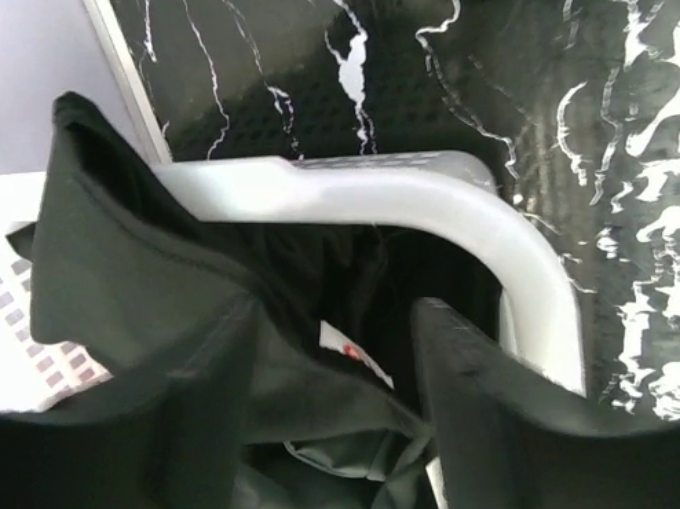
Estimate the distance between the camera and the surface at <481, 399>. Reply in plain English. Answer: The surface at <481, 399> lies at roughly 79 mm from the camera.
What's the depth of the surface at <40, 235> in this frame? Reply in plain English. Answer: The surface at <40, 235> lies at roughly 155 mm from the camera.
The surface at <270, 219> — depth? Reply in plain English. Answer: The surface at <270, 219> lies at roughly 134 mm from the camera.
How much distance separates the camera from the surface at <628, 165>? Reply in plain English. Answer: From the lens, the surface at <628, 165> is about 196 mm away.
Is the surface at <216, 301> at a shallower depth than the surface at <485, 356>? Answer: no
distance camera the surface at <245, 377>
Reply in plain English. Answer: The picture puts the surface at <245, 377> at a depth of 124 mm.
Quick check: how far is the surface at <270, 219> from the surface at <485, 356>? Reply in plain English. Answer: Between the surface at <270, 219> and the surface at <485, 356>, the distance is 63 mm.
